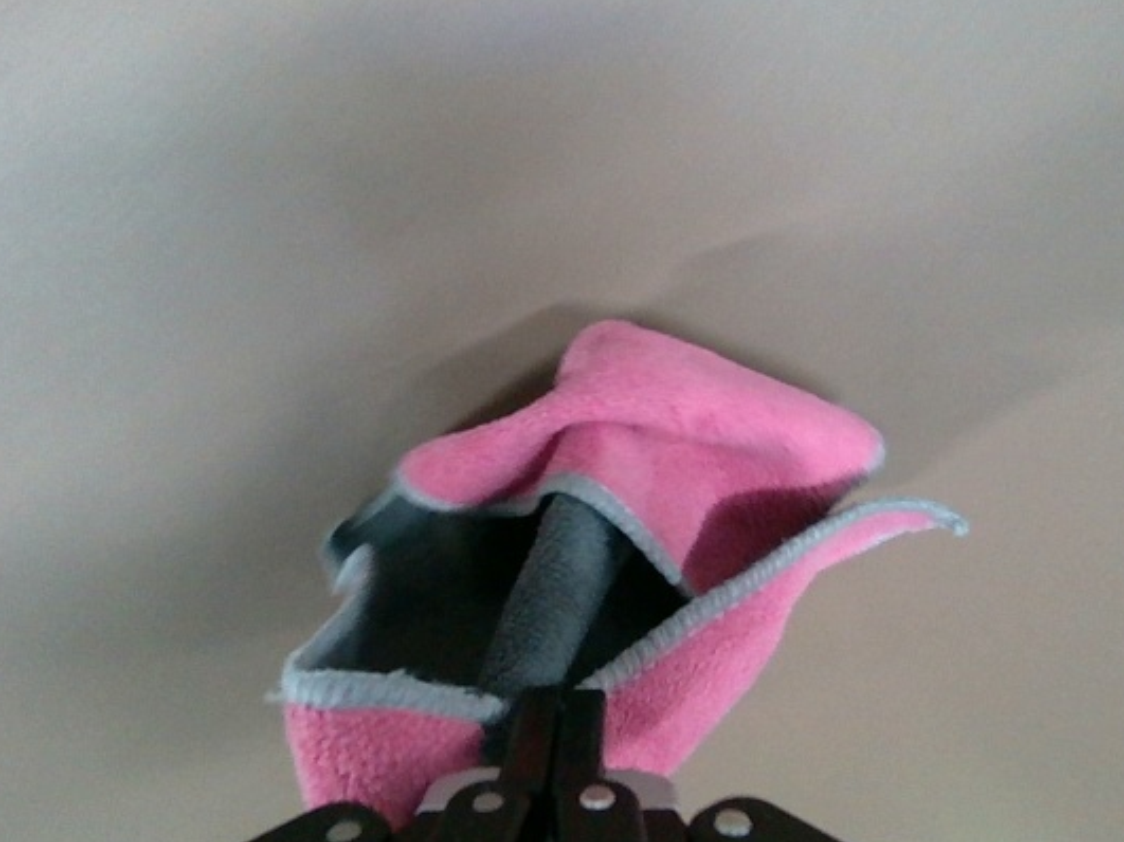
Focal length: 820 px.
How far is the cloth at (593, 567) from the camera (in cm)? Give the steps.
True span ≈ 15.3 cm
Opposite edges: (308, 803), (804, 394)
Span in the image = √((804 − 308)² + (803 − 394)²) = 643 px
Depth = focal length × true span ÷ span in the image = 820 × 15.3 ÷ 643 = 19.5 cm
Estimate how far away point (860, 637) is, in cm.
31.7
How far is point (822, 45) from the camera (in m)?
0.211
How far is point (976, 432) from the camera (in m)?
0.271
